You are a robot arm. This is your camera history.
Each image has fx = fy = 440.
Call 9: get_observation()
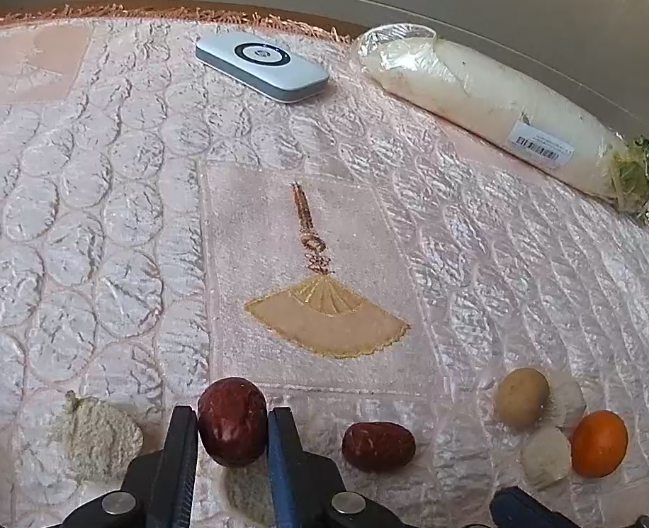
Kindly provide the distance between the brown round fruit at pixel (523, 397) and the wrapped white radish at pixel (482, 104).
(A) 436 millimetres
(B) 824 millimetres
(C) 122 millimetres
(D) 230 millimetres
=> D
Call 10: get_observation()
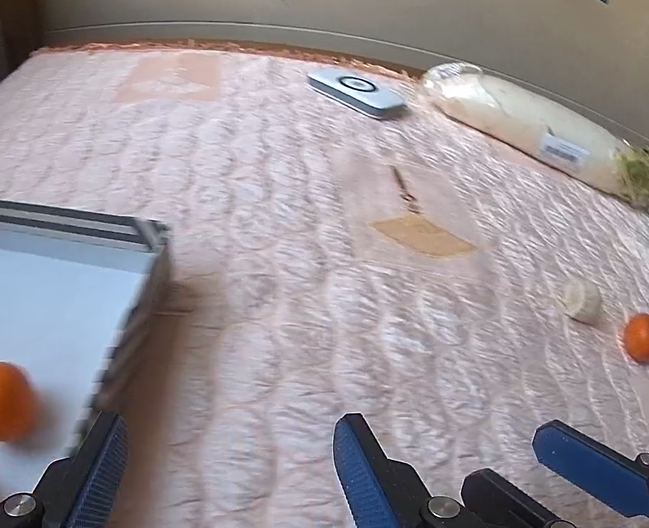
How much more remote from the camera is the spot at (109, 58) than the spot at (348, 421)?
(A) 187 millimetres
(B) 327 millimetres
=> B
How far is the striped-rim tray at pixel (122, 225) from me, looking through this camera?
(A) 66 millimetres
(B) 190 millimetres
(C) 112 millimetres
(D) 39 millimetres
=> B
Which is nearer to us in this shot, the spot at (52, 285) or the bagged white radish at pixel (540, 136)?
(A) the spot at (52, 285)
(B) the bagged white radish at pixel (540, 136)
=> A
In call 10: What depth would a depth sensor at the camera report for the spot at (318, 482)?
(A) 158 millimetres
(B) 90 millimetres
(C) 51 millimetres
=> A
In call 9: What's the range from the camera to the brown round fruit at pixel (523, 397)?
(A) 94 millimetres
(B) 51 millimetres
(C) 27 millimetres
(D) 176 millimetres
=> D
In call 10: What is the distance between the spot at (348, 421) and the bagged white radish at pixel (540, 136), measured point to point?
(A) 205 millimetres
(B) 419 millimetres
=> B
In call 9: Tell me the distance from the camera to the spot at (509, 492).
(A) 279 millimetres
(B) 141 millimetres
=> B
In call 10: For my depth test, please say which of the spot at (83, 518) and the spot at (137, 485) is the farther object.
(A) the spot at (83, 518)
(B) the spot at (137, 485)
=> B
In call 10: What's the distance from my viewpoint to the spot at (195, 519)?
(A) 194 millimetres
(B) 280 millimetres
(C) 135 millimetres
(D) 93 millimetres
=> C
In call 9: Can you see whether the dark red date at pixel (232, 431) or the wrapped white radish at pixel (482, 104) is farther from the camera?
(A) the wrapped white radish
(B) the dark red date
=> A
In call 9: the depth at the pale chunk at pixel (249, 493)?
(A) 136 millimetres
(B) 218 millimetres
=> A
